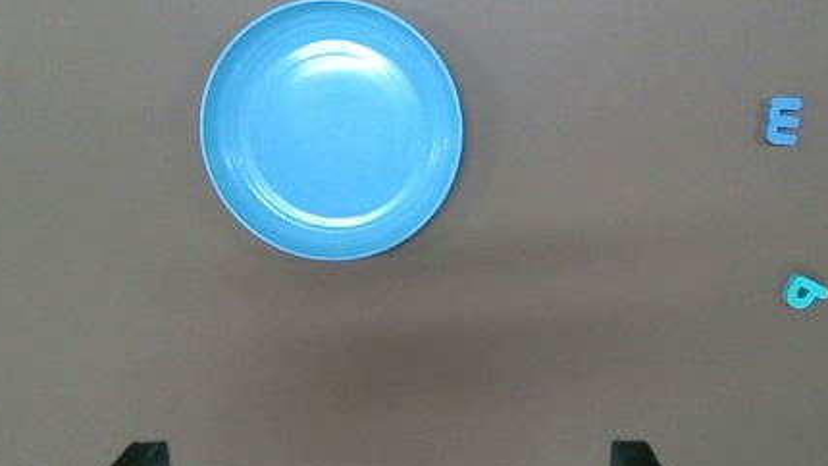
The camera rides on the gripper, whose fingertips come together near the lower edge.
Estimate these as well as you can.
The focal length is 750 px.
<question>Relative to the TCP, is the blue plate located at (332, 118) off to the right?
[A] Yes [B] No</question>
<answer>B</answer>
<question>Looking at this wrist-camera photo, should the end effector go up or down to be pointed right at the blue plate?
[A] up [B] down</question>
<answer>A</answer>
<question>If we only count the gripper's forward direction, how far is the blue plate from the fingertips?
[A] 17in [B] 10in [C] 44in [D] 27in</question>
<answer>A</answer>
